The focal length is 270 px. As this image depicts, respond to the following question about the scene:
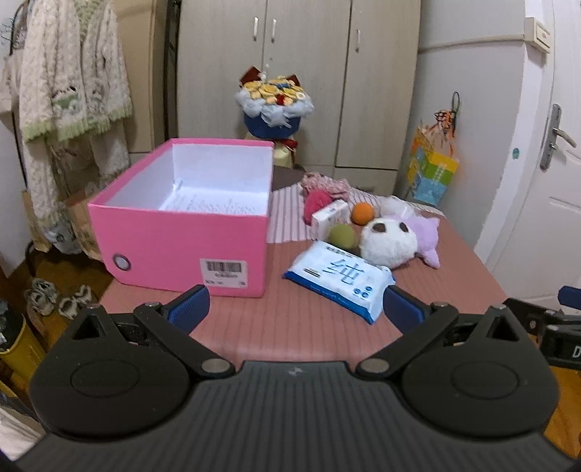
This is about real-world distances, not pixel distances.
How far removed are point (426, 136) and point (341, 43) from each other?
0.52m

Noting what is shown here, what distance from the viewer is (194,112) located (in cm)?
100.8

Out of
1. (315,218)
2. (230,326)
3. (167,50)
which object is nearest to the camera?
(230,326)

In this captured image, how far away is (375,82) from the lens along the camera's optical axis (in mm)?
1041

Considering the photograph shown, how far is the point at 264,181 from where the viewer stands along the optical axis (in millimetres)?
522

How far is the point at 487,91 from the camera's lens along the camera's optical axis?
0.63m

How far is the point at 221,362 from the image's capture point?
0.06m

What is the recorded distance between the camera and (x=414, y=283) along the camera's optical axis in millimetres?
348

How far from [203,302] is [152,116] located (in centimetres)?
125.8

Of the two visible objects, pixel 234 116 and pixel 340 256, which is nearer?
pixel 340 256

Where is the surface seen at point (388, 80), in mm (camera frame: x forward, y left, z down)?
(1039, -426, -643)

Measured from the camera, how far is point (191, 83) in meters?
0.94

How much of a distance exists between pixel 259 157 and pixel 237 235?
0.914ft

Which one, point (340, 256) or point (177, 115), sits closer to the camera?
point (340, 256)

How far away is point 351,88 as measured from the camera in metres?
1.05

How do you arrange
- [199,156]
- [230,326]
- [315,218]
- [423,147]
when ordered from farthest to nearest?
[423,147] → [199,156] → [315,218] → [230,326]

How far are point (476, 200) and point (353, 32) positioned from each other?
0.82 metres

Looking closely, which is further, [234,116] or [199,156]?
[234,116]

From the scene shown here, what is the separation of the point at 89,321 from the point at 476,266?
51.5 cm

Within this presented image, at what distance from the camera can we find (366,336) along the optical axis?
0.876 ft

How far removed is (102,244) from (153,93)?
109.2cm

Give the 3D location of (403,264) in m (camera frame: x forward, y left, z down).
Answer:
(0.385, -0.167, 0.062)

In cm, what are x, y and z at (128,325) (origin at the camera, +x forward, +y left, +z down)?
(7.8, 5.8, 3.6)
